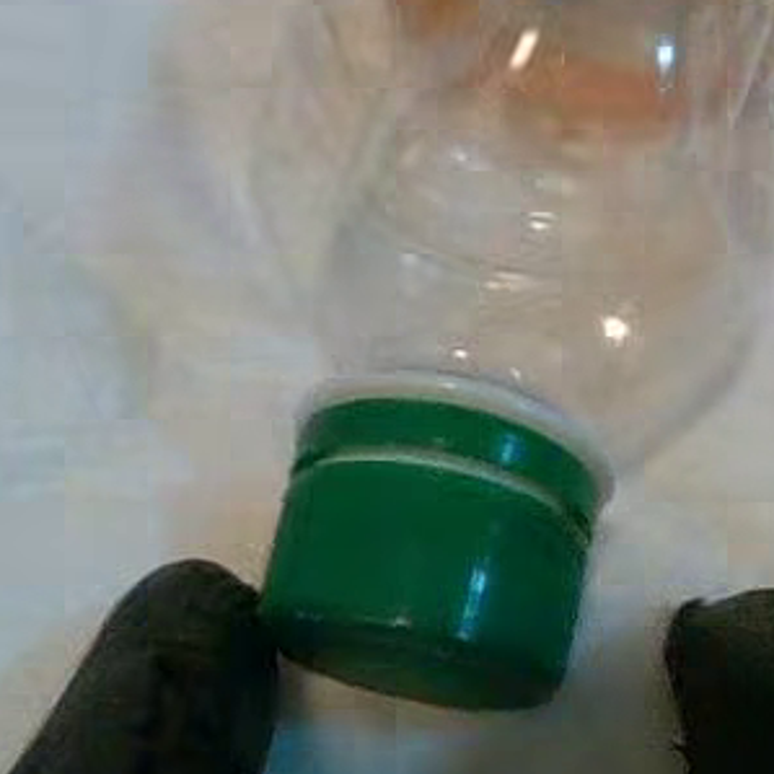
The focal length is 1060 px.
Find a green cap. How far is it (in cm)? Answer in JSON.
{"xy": [431, 550], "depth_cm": 9.2}
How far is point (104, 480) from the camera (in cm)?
11.8
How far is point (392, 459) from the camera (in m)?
0.096
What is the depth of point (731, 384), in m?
0.125
